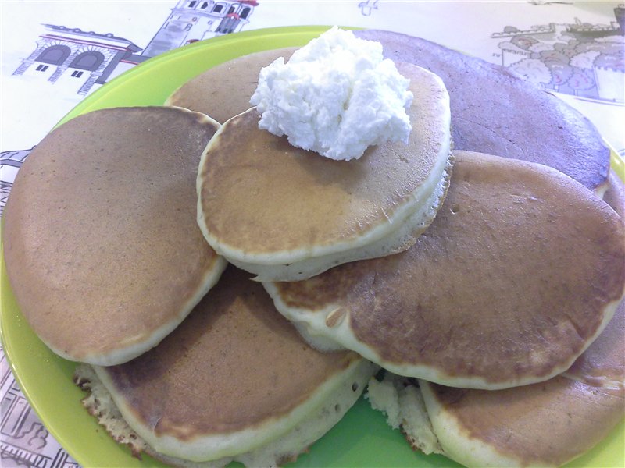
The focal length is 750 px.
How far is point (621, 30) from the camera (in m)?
0.465
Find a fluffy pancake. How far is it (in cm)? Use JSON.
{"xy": [322, 193], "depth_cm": 24.9}
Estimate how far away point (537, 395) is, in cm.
25.5
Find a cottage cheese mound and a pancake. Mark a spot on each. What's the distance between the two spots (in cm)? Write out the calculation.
Cottage cheese mound: pixel (334, 97), depth ≈ 24.9 cm
Pancake: pixel (506, 111), depth ≈ 31.8 cm
Offset across the image ≈ 7.5 cm
Depth offset = 31.8 − 24.9 = 6.9 cm
Straight-line distance = √(offset across the image² + depth offset²) = √(7.5² + 6.9²) = 10.2 cm
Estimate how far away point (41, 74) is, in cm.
41.1
